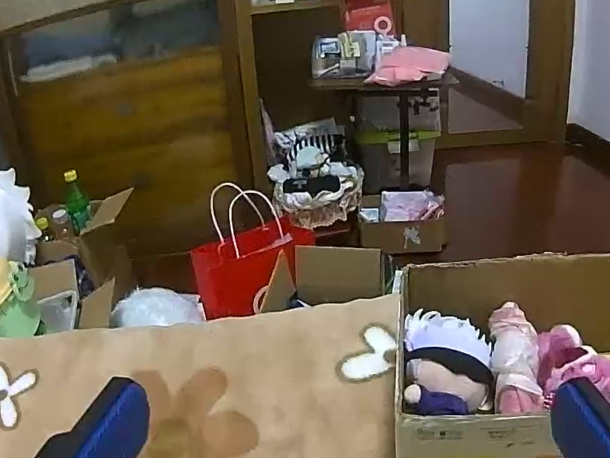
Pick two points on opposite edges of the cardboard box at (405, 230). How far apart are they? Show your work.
True size ≈ 25.6 cm
Endpoints: (358, 217), (446, 241)
Size in the image = √((446 - 358)² + (241 - 217)²) = 91 px
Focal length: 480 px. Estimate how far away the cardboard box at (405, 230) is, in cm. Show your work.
Distance = focal length × true size / size in the image = 480 × 25.6 / 91 = 135.0 cm
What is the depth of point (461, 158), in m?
2.076
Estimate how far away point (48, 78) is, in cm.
111.9
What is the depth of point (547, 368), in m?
0.296
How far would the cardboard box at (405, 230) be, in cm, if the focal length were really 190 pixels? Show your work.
Distance = focal length × true size / size in the image = 190 × 25.6 / 91 = 53.5 cm
